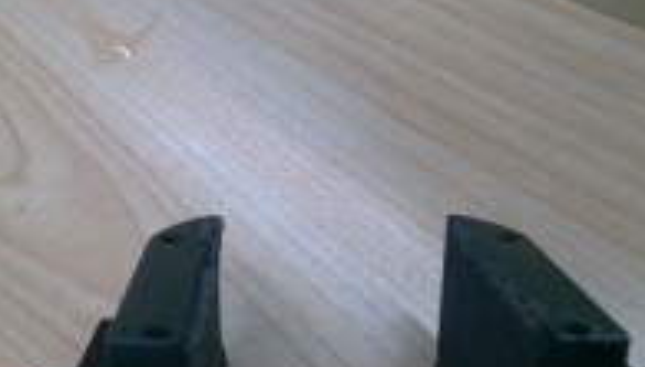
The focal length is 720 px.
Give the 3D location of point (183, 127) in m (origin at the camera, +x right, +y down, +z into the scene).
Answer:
(-0.026, -0.010, 0.134)

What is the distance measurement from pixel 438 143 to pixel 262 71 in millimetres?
37

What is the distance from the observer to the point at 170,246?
0.085 m

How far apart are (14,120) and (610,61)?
118 mm

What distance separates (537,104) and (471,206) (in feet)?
0.095

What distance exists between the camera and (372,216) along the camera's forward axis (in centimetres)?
12.6

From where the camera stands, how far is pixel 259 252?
12.0 centimetres

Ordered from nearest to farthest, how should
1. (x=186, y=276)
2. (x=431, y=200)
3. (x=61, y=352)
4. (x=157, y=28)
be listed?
(x=186, y=276) < (x=61, y=352) < (x=431, y=200) < (x=157, y=28)

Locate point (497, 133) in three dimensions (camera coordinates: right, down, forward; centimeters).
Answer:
(3.3, -0.9, 13.8)

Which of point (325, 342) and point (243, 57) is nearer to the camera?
point (325, 342)

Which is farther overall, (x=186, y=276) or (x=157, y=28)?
(x=157, y=28)

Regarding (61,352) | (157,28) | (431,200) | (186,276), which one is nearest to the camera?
(186,276)

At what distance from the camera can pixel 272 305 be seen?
0.377 feet

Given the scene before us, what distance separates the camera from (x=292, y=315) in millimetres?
114

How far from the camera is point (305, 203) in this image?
4.99 inches

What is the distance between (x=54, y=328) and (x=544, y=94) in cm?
10.1

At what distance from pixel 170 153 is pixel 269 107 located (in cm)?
2.1

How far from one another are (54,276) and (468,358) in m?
0.068

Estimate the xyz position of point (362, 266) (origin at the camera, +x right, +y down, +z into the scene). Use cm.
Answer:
(0.6, 1.4, 12.0)

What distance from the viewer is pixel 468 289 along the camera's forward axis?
0.086 m

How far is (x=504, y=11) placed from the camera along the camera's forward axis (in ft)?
0.518

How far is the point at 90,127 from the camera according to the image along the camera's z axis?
0.133 meters

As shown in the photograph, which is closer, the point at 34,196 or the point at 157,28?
the point at 34,196
